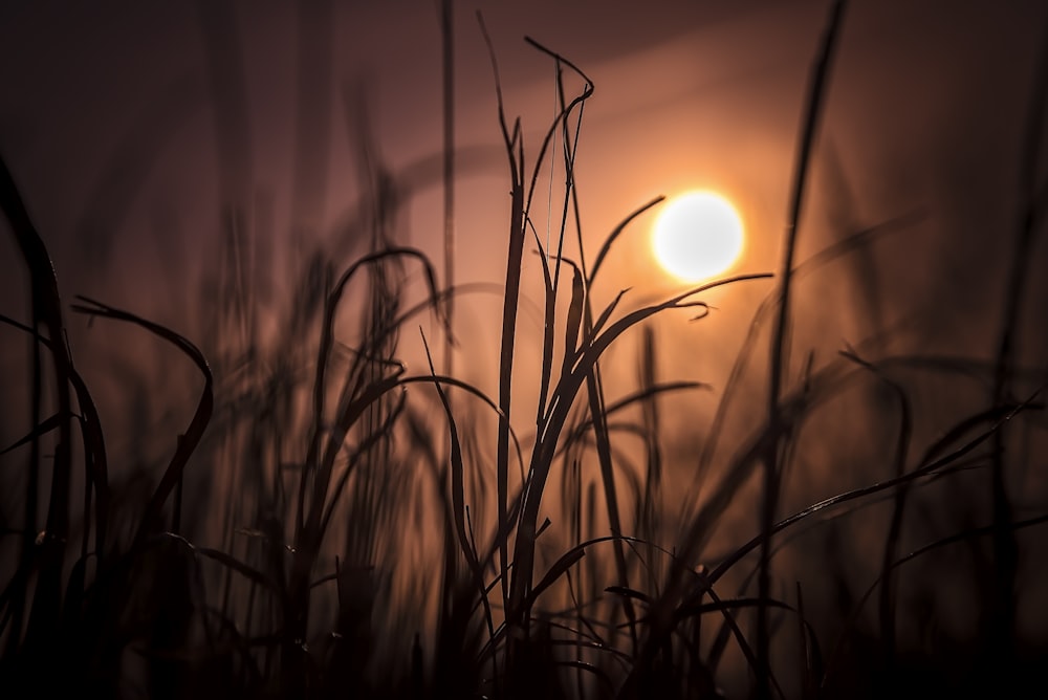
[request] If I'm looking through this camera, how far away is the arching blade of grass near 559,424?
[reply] 66.5 cm
